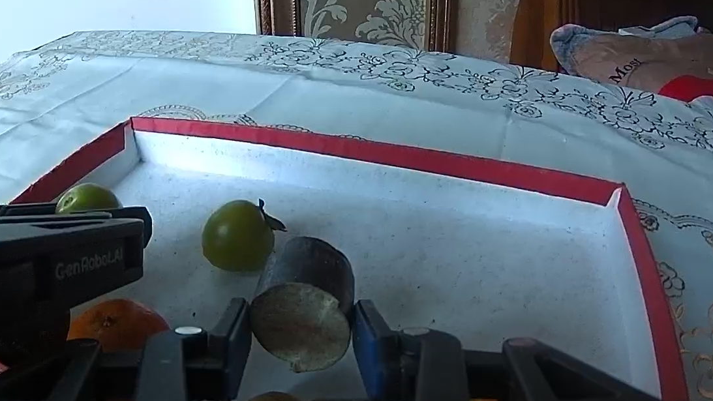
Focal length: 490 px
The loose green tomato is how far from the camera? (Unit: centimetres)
22.3
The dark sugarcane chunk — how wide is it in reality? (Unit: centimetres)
2.8
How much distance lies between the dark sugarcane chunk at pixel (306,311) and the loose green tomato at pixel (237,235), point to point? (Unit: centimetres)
9.7
